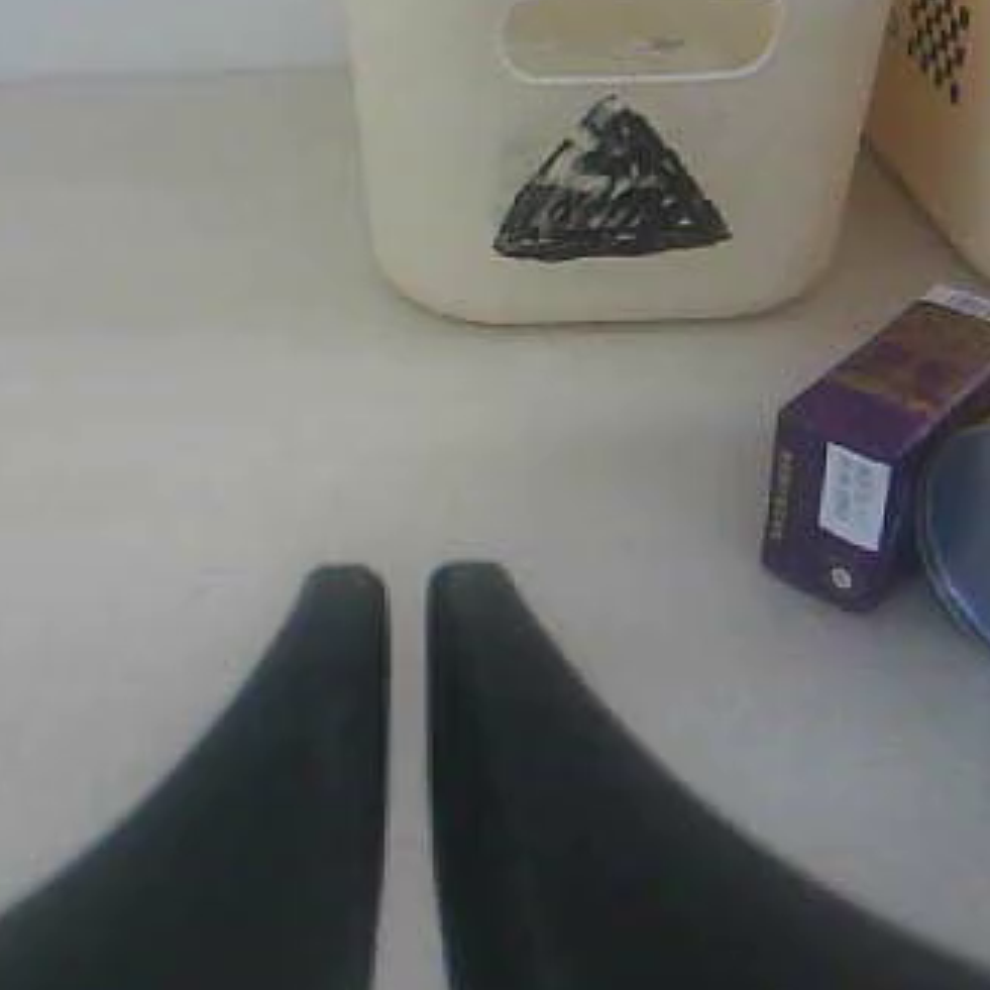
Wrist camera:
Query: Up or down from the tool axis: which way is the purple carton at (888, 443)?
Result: The gripper should go down.
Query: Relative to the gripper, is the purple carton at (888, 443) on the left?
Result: no
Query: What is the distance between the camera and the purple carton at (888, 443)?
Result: It's about 14.0in away.
